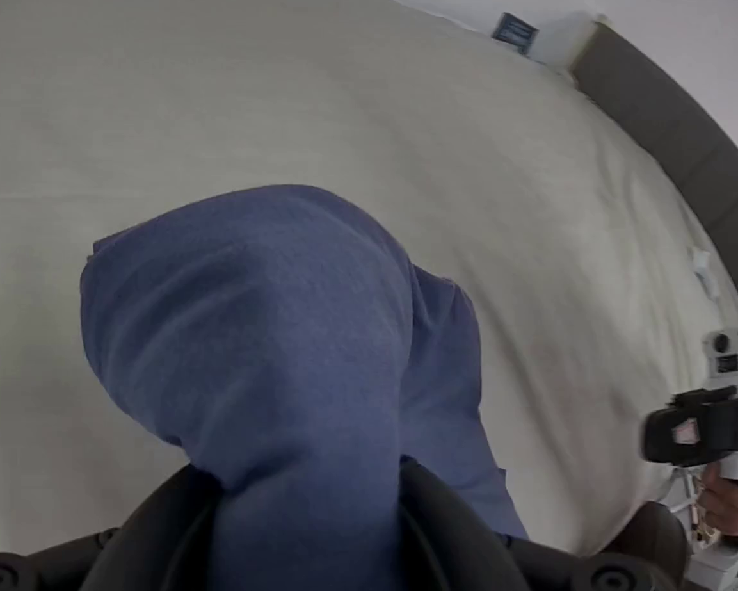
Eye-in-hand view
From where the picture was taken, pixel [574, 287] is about 0.333 m away.
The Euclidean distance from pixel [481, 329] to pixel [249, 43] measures 0.374 m.
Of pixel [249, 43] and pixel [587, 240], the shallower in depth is pixel [249, 43].
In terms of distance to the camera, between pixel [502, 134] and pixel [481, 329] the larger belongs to pixel [502, 134].
